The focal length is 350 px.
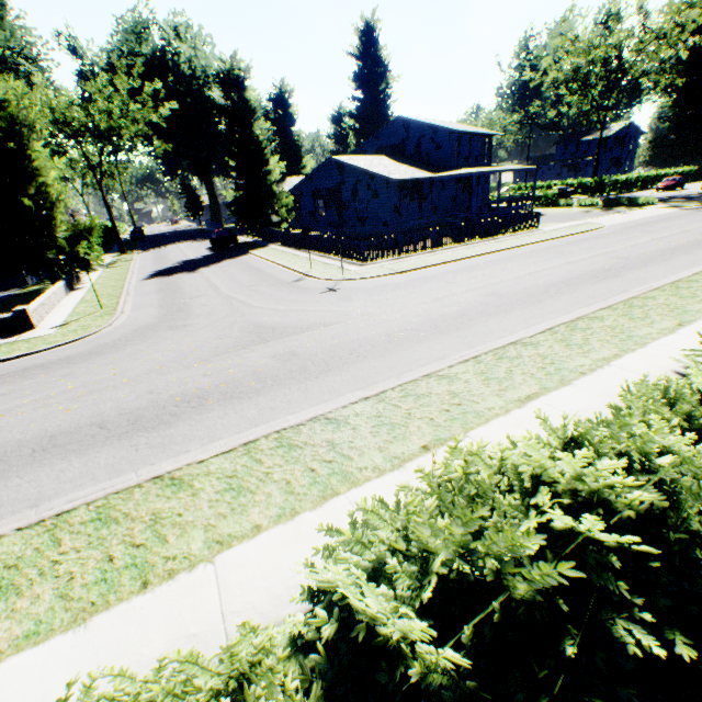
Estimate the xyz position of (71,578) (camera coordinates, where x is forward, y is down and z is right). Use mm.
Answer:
(4082, 2647, -3246)

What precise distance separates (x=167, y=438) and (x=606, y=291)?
13.8 metres

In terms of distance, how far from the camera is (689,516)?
317cm

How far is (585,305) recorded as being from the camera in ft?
35.9

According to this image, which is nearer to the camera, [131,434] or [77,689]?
[77,689]

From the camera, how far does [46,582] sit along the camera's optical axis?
4.06 metres

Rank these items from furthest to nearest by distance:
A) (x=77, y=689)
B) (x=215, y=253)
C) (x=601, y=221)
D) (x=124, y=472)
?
(x=215, y=253), (x=601, y=221), (x=124, y=472), (x=77, y=689)

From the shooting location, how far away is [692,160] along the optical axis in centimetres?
6956

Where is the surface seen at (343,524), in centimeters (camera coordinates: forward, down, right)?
(441, 218, -9)

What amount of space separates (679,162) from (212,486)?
98.9 meters

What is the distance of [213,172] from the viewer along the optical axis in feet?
230

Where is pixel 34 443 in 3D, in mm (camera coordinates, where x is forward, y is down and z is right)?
(6855, 1810, -6181)

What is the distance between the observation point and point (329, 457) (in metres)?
5.54

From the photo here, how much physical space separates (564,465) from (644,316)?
8.74 meters

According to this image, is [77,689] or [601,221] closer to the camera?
[77,689]

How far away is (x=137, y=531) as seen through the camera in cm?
460

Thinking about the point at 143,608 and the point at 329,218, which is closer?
the point at 143,608

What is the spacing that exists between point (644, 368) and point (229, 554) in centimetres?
820

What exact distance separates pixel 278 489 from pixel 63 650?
8.40 ft

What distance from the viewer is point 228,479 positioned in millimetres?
5309

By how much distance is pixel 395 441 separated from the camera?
5750mm

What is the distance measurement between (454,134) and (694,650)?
38.5m

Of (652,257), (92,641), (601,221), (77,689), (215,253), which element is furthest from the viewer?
(215,253)
